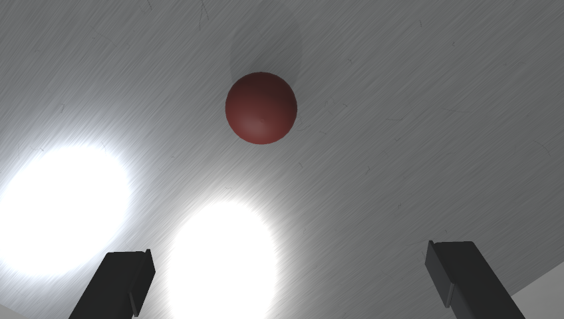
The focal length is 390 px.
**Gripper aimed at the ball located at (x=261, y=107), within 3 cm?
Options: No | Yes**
Yes

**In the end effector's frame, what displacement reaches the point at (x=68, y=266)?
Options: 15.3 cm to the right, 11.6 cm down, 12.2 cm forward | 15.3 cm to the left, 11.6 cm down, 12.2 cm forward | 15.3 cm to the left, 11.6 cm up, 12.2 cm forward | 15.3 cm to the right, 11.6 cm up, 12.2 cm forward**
15.3 cm to the left, 11.6 cm down, 12.2 cm forward

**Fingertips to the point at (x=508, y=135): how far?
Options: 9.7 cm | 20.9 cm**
20.9 cm

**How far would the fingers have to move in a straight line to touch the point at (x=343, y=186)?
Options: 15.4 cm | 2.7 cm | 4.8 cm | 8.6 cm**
15.4 cm

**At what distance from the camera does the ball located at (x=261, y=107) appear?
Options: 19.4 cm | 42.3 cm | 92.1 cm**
19.4 cm

